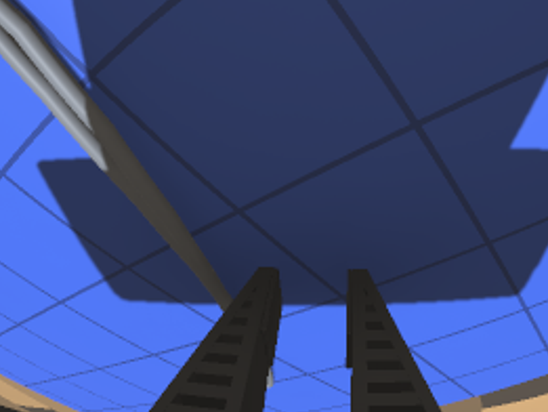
which is deeper pixel [446, 303] or pixel [103, 358]
Answer: pixel [103, 358]
Is pixel [7, 324] nearer the camera than pixel [408, 333] is? Yes or no?
Answer: no
What is the Euclidean distance between pixel [446, 303] and pixel [509, 175] (m)?
Answer: 0.058
the depth at pixel [509, 175] (m)?
Answer: 0.093
What depth would a depth sensor at the camera report for pixel [30, 135] (m)?
Answer: 0.098
What distance is pixel [490, 328] from the camera at (m)?
Answer: 0.149
